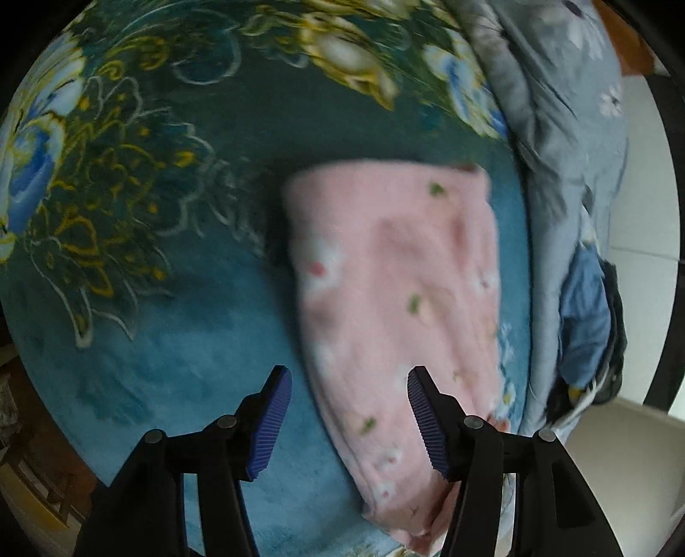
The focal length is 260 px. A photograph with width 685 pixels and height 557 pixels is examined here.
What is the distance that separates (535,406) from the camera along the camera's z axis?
436 mm

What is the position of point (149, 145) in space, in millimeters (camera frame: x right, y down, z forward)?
(-134, -105, 121)

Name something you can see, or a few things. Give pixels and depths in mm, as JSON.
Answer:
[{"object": "teal-blue plush blanket", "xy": [180, 376], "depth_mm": 156}]

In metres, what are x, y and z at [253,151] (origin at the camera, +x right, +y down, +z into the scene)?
(-0.065, -0.105, 0.161)

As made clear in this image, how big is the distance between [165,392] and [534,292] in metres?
0.535

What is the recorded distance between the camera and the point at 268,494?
0.193m

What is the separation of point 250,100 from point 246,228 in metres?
0.104

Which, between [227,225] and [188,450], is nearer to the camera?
[188,450]

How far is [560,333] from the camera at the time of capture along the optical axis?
0.400 metres

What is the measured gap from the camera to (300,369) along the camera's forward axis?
19.8 cm

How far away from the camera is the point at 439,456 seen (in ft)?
0.232

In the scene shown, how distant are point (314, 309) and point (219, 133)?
0.476 ft

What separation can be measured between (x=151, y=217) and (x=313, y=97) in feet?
0.516

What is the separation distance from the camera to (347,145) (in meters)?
0.198

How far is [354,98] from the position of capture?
0.628ft

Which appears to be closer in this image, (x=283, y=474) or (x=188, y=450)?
(x=188, y=450)

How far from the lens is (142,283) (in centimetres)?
13.6
